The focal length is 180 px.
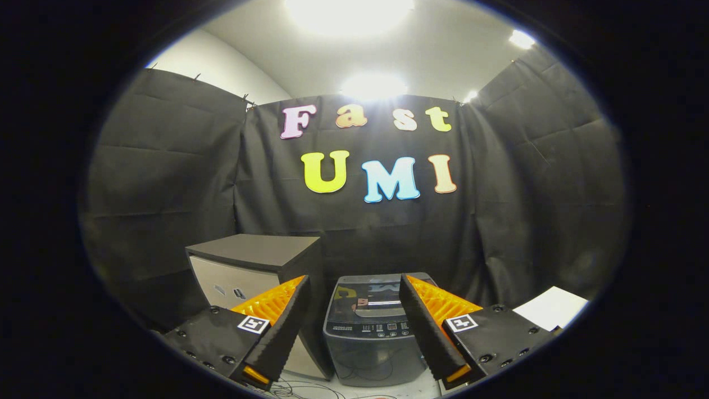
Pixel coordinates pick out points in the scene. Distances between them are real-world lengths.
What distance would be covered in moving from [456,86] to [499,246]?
292.7 cm

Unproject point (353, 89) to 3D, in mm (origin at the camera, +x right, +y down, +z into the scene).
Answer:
(-27, -2179, 2618)

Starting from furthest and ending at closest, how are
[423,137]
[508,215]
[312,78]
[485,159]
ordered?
[312,78], [423,137], [485,159], [508,215]

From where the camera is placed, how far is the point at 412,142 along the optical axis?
3.857 feet

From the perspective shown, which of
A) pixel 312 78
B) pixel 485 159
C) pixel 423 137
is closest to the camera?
pixel 485 159

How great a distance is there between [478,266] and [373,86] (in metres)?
3.171

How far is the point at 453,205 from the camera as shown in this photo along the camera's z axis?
3.619 ft

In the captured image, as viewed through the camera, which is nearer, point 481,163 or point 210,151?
point 210,151

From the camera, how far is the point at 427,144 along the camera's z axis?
1.163m

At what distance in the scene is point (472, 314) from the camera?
0.199 feet

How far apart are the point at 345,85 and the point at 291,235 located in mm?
2838

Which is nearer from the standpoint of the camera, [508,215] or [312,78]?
[508,215]

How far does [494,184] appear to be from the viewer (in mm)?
919

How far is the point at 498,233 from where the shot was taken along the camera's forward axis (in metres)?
0.846

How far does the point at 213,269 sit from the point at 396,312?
0.539 m

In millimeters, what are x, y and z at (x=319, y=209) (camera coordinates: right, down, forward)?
(-230, 73, 1190)

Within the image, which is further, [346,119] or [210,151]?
[346,119]

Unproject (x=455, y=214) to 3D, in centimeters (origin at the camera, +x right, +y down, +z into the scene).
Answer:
(67.8, 10.8, 109.7)

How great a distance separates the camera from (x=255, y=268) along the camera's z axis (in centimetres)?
33.7

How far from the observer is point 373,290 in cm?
57.8

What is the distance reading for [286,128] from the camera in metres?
1.220

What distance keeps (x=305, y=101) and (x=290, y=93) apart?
2031 millimetres

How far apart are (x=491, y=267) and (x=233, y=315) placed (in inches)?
48.94
